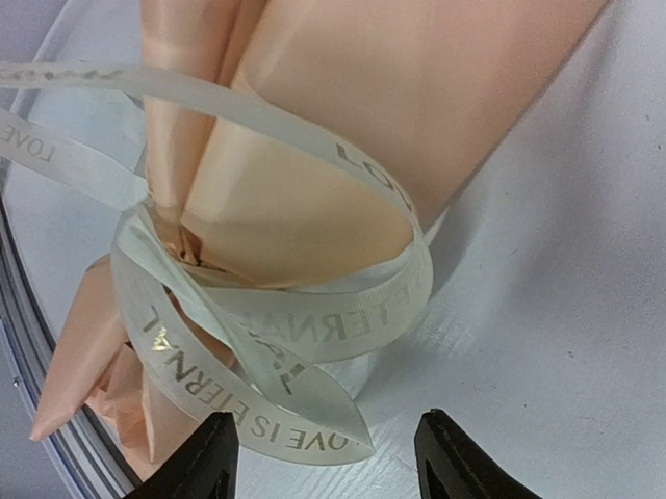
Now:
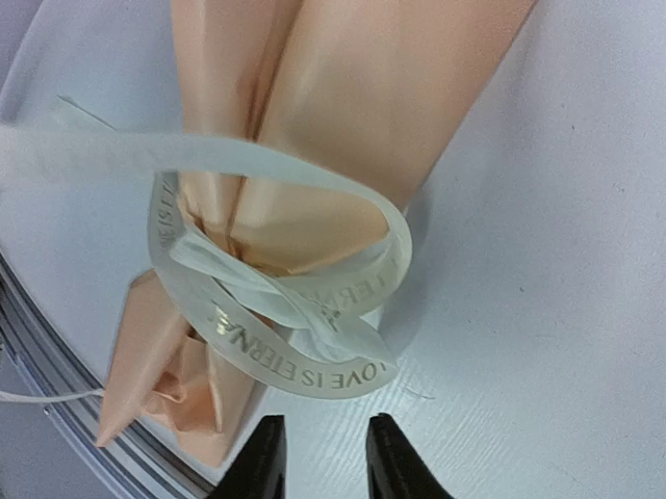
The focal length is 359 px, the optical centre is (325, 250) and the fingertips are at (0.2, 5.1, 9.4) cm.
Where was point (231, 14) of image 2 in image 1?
out of view
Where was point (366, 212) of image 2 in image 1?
[374, 215]
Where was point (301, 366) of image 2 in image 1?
[255, 409]
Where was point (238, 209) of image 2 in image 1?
[193, 189]
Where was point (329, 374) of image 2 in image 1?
[288, 428]
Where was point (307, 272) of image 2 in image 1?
[282, 289]
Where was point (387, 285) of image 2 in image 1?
[391, 322]
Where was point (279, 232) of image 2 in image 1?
[244, 228]
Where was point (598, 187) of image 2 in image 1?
out of view
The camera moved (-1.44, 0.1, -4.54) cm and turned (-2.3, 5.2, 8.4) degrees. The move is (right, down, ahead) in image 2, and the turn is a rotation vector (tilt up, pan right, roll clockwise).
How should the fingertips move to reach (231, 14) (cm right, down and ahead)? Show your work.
Match in image 1: out of view, so can't triangulate
Depth: about 10.2 cm
Right of the camera: about -3.2 cm
Down from the camera: about -8.1 cm
Offset = (right, down, depth) - fingertips = (-3.2, -8.1, 10.2) - (0.2, 5.1, 9.4) = (-3.4, -13.2, 0.8) cm
Would the fingertips close on that exact spot? no
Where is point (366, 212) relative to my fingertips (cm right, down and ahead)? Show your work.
Match in image 1: (374, 215)
Lens distortion: small
Without the rotation = (374, 215) rotated by (2.3, -5.2, -8.4) degrees = (335, 196)
Shift in x = 335 - 366 = -31 px
Pixels from centre = 335 - 325 = 10 px
Depth = (focal length * move right - pixels from centre * move ahead) / shift = (359 * (-1.44) - 10 * (-4.54)) / (-31) = (-516.96 - (-45.4)) / (-31) = -471.56 / (-31) = 15.2 cm
Right of the camera = (x - centre x) * depth / focal length = (366 - 325) * 15.2 / 359 = 1.7 cm
Down from the camera = (y - centre y) * depth / focal length = (212 - 250) * 15.2 / 359 = -1.6 cm
Offset = (right, down, depth) - fingertips = (1.7, -1.6, 15.2) - (0.2, 5.1, 9.4) = (1.5, -6.7, 5.8) cm
Would the fingertips close on that exact spot? no
